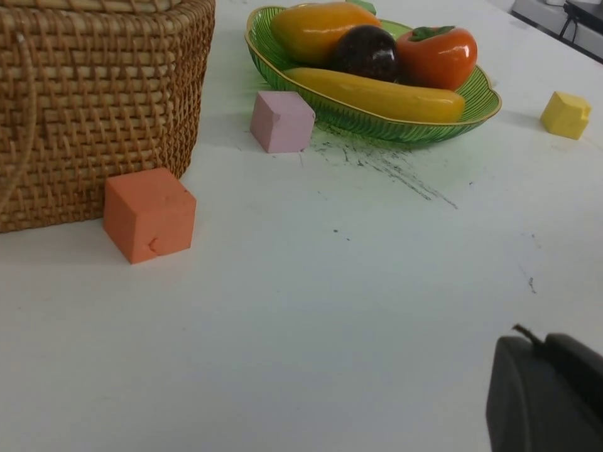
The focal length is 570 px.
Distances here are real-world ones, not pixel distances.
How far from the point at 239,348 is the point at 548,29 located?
1.122 meters

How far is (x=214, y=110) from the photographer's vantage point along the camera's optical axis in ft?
1.512

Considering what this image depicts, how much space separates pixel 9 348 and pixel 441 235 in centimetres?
27.9

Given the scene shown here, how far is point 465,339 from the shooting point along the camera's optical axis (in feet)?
1.077

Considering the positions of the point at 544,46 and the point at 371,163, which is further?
the point at 544,46

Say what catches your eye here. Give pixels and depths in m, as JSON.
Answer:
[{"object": "basket", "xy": [48, 112], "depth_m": 0.268}]

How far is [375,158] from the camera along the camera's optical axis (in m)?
0.467

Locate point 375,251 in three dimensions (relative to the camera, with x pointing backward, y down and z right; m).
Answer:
(-0.374, 0.017, 0.049)

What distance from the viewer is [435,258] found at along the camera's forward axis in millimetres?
382

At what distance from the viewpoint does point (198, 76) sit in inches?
12.86

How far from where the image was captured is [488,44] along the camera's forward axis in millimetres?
820

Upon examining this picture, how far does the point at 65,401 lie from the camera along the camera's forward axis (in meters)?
0.238

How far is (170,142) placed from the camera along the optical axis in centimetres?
31.9

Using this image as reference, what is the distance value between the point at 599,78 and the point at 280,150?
61.9cm

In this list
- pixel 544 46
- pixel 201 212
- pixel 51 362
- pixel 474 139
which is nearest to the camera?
pixel 51 362

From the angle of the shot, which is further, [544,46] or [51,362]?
[544,46]

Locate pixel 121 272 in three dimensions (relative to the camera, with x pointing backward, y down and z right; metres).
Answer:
(-0.303, 0.024, -0.095)

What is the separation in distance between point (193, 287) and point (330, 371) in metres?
0.087
